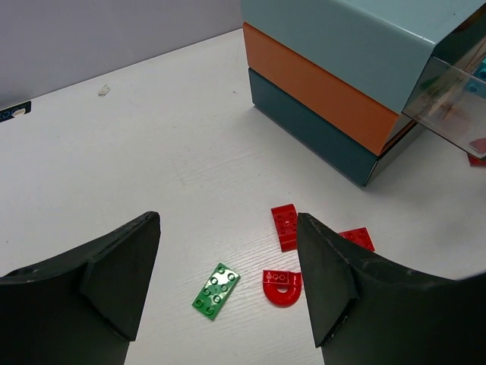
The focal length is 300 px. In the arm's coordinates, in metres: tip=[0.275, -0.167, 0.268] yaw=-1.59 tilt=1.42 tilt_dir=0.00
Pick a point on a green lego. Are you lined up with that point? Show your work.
Green lego: at (215, 293)
Going straight down, the gripper lands at: (255, 303)
Offset right in the image ~ -0.049 m
Offset up in the image ~ 0.011 m
Image right, in the arm's axes = (cos(yaw), sin(yaw)) = (cos(-1.59), sin(-1.59)) = (-0.019, -1.000)
Image up, in the arm's axes = (-sin(yaw), cos(yaw)) = (1.000, -0.019)
Move = offset right * image right + offset up * image up = -0.049 * (-0.019, -1.000) + 0.011 * (1.000, -0.019) = (0.012, 0.049) m
New position = tip + move = (0.275, -0.167) + (0.012, 0.049) = (0.287, -0.118) m
Length of the move = sqrt(0.012**2 + 0.049**2) = 0.050 m
Lined up (within 0.02 m)? 0.050 >= 0.02, so no
